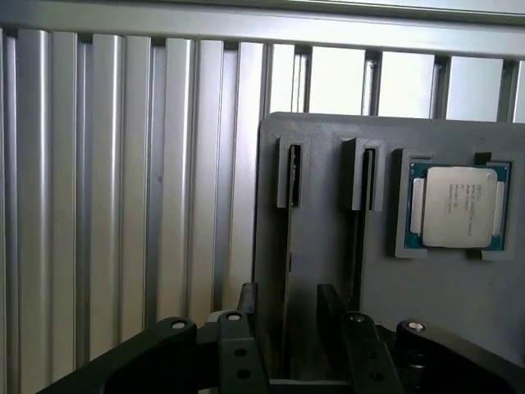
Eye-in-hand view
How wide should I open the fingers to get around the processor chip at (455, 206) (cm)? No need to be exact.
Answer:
4 centimetres
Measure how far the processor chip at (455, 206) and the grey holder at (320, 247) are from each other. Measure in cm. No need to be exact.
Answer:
7 centimetres
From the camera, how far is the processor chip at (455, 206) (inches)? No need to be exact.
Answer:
6 inches
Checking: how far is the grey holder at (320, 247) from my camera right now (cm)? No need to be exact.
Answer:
18 centimetres
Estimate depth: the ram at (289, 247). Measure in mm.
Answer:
170 millimetres
